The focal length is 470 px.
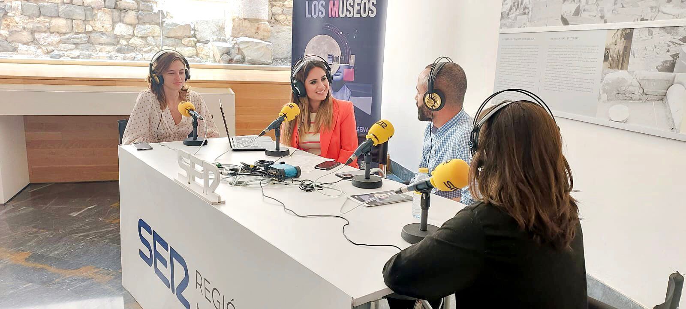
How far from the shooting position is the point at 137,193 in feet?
7.53

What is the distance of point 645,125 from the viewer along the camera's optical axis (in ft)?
6.84

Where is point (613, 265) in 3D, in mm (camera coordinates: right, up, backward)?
(1329, -548, -2330)

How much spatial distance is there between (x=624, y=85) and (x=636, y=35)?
224mm

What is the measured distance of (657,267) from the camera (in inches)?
81.8

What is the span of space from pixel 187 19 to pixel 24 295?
3.05 meters

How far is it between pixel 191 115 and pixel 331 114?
783mm

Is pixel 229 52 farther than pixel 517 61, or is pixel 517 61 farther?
pixel 229 52

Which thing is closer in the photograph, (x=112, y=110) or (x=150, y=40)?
(x=112, y=110)

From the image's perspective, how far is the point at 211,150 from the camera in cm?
252

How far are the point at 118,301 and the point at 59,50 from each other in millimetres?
3020

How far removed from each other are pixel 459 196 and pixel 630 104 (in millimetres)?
878

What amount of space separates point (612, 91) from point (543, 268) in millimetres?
1585

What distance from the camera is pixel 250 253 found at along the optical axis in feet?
4.77

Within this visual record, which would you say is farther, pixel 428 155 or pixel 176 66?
pixel 176 66

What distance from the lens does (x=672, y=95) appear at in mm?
1960

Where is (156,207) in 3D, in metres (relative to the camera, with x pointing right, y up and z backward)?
(-0.82, -0.23, -2.09)

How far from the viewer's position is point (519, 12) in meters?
2.79

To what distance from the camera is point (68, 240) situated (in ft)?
10.2

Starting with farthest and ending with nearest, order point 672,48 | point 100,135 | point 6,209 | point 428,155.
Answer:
1. point 100,135
2. point 6,209
3. point 428,155
4. point 672,48

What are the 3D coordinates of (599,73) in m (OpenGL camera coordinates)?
(1.24, 0.39, -2.29)

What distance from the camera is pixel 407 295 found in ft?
3.56

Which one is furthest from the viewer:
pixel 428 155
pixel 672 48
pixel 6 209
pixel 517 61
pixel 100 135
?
pixel 100 135
